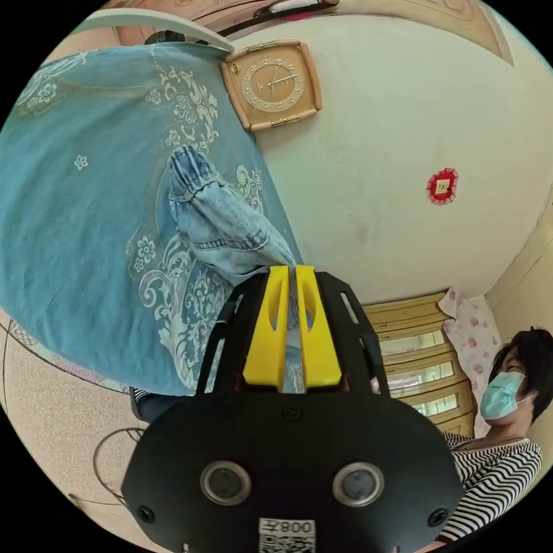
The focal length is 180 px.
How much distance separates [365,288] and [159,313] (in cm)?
214.1

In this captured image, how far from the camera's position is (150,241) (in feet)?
1.00

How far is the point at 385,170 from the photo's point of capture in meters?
0.94

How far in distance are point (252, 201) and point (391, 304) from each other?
7.501 ft

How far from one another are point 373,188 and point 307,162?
19.06 inches

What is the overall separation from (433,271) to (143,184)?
8.197 feet

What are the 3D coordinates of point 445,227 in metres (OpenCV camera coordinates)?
(1.488, -0.433, 1.174)

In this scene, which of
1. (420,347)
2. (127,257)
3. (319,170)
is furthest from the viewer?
(420,347)

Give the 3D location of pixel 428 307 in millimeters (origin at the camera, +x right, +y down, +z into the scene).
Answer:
(1998, 429, 1902)

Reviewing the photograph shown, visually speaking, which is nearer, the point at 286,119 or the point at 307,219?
the point at 286,119

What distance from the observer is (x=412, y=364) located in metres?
1.70

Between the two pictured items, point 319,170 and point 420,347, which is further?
point 420,347

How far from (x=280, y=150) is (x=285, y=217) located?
1.466 feet

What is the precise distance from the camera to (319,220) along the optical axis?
133.0 centimetres

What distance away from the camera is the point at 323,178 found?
3.483 feet

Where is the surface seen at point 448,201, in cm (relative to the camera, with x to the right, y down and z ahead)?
(134.2, -59.4, 98.0)

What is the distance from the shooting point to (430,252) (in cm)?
143.8

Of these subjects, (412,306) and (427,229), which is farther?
(412,306)

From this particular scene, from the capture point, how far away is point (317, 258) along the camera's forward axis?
167.1 cm

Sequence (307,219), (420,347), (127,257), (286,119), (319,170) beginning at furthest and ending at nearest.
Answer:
1. (420,347)
2. (307,219)
3. (319,170)
4. (286,119)
5. (127,257)

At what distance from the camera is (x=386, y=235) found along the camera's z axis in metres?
1.37

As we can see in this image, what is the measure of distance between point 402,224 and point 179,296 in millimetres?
1587

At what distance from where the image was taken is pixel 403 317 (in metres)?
2.01
